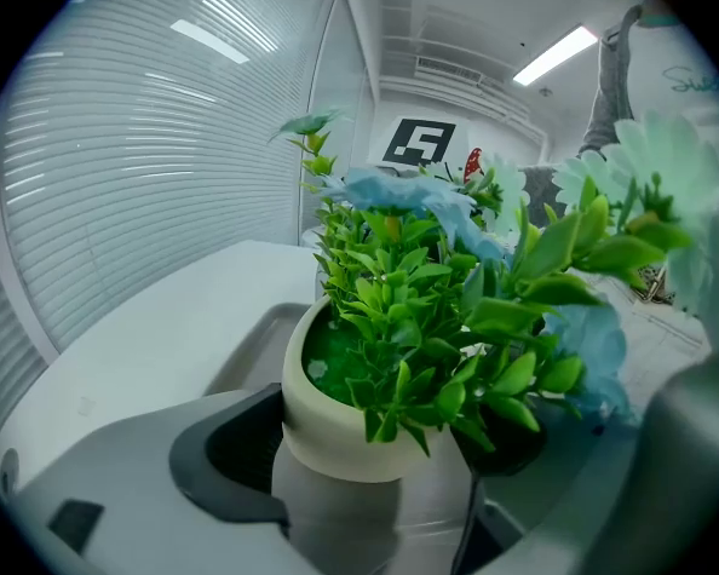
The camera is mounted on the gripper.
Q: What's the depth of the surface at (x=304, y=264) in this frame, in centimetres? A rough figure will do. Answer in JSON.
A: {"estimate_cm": 41}
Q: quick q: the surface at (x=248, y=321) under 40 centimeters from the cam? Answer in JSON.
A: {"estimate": true}
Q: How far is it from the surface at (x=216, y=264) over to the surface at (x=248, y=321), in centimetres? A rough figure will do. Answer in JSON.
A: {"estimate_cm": 25}
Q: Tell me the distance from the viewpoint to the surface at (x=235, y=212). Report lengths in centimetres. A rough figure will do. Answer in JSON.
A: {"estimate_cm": 56}
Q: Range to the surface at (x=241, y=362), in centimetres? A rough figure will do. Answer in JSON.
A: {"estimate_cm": 15}
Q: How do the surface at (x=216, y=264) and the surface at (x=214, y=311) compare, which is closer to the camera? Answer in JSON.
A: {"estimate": "surface at (x=214, y=311)"}
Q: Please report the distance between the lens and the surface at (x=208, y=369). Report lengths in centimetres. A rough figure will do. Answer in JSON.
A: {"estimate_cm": 14}
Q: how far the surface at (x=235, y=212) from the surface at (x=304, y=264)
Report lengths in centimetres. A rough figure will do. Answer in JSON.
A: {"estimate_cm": 40}
